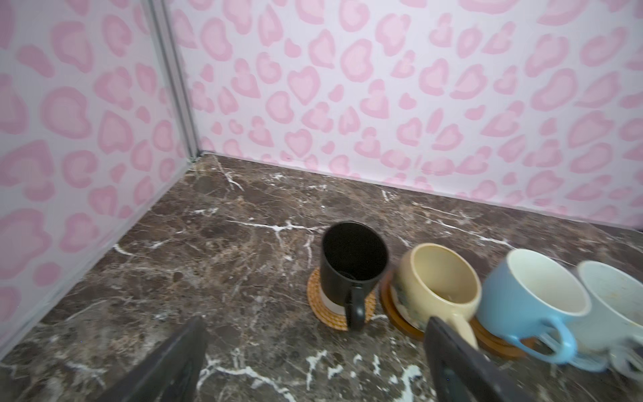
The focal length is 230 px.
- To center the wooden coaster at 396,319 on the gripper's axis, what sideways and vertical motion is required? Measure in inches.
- right by 4.9 in and down by 8.0 in
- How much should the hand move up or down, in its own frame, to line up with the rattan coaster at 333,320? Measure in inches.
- down by 7.8 in
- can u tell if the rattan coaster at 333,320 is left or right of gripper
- right
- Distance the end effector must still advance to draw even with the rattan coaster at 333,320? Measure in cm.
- 15.4 cm
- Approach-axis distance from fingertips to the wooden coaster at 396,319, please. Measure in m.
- 0.157 m
